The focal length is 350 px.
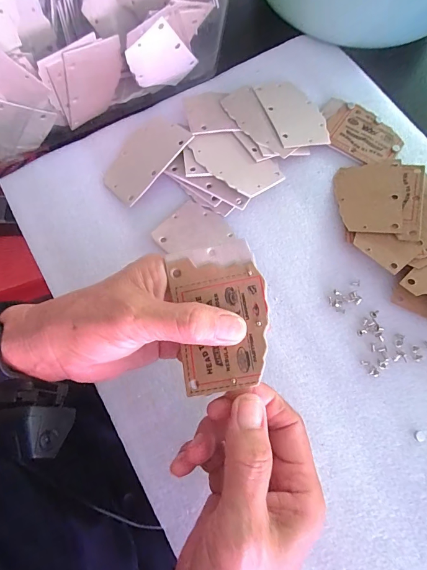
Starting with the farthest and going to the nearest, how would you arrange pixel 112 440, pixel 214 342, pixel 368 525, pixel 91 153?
1. pixel 112 440
2. pixel 91 153
3. pixel 368 525
4. pixel 214 342

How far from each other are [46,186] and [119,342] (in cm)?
21.3

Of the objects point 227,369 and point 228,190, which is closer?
point 227,369

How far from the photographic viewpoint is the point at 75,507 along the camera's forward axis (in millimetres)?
296

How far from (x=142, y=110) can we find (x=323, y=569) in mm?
412

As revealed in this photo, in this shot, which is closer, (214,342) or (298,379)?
(214,342)

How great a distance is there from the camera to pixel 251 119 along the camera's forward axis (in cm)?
32.4

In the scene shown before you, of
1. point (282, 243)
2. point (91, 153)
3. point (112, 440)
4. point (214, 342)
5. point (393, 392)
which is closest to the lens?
point (214, 342)

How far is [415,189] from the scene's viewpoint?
0.302 meters

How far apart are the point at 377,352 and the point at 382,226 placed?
0.105m

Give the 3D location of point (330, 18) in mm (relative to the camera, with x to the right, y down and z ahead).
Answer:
(118, -269, 352)

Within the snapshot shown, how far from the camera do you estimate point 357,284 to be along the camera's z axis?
0.951 ft

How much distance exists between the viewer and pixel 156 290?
0.205 metres

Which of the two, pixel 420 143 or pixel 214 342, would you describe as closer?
pixel 214 342

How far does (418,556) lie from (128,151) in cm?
38.8

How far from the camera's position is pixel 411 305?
0.924 feet

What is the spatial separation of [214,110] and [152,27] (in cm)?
8.1

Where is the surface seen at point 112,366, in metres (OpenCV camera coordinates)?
(-0.063, 0.050, 0.216)

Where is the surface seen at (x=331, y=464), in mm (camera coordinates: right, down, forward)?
(84, 128, 250)

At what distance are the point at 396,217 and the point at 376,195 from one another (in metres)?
0.028

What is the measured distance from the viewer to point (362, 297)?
0.937ft

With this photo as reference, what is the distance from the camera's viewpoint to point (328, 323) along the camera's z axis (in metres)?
0.282

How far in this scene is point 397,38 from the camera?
0.364 m
